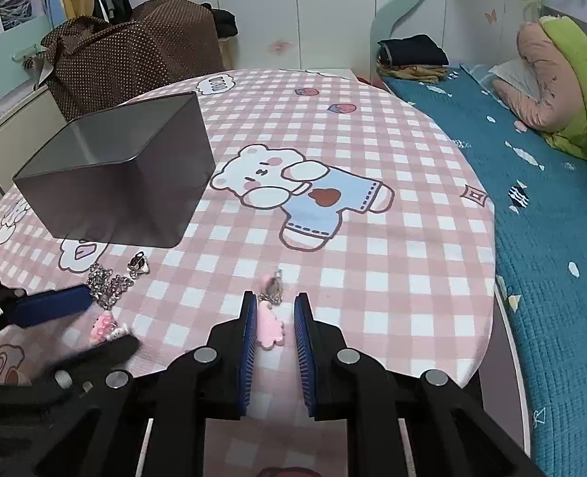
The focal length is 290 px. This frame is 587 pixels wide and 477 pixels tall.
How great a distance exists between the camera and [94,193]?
14.2 centimetres

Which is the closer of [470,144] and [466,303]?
[466,303]

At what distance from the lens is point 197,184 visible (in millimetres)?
200

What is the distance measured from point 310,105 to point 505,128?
995 mm

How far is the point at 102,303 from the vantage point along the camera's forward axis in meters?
0.147

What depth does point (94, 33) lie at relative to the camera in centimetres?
64.4

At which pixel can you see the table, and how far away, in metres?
[366, 252], 0.163 metres

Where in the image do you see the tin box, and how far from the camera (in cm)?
(122, 186), 13.6 cm

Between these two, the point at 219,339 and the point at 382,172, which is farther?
the point at 382,172

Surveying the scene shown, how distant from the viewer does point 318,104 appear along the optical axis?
301 mm

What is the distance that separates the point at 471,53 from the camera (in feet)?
3.779

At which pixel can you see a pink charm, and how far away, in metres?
(269, 325), 0.137 metres

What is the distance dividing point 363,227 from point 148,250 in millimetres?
140

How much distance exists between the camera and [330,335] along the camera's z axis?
9.2 cm

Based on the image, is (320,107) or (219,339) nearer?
(219,339)

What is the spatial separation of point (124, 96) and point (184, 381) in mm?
941

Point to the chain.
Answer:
(108, 287)

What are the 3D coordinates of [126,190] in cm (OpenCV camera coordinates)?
(-9.1, -2.6, 13.8)

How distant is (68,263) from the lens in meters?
0.171

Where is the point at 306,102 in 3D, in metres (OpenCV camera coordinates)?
(0.017, -0.156, 0.308)

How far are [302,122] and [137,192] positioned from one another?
0.615 feet
